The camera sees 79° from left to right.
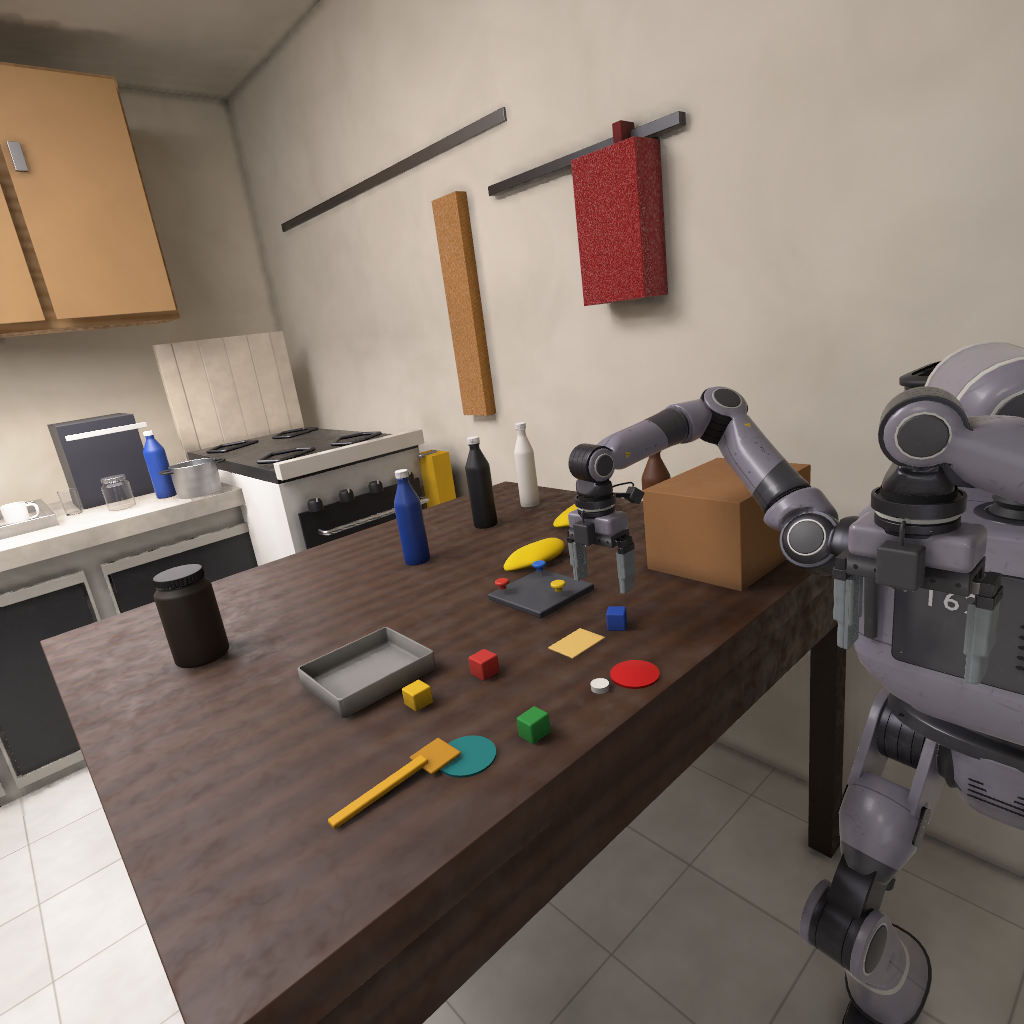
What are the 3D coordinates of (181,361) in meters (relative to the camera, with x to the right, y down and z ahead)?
(-1.603, -0.730, 3.006)

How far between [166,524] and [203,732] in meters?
1.715

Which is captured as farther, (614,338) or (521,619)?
(614,338)

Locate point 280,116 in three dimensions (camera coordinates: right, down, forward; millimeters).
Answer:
(-1124, -1920, 3008)

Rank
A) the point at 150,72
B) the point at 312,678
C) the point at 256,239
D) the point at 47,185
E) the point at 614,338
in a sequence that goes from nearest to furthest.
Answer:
the point at 312,678
the point at 614,338
the point at 47,185
the point at 150,72
the point at 256,239

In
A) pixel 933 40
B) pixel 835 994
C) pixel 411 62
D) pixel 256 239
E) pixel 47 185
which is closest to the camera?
pixel 933 40

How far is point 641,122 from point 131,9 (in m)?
2.178

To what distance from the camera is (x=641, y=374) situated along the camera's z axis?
1893 millimetres

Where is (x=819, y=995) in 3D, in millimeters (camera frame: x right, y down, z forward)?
(648, 1019, 1306)

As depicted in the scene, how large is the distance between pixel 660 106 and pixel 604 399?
807 mm

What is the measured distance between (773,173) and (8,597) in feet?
8.868

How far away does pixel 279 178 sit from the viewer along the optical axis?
10.463 ft

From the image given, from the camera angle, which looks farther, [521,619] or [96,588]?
[96,588]

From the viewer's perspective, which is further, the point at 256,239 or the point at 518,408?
the point at 256,239

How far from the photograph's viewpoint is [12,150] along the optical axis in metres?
2.333

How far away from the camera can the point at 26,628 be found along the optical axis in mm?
2214

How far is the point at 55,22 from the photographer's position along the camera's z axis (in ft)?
7.979

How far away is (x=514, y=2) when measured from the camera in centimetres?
184.7

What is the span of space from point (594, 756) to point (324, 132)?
9.720 ft

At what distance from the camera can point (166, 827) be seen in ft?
2.559

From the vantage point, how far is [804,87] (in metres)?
1.361

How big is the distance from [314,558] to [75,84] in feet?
7.471

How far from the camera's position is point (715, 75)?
1.490m
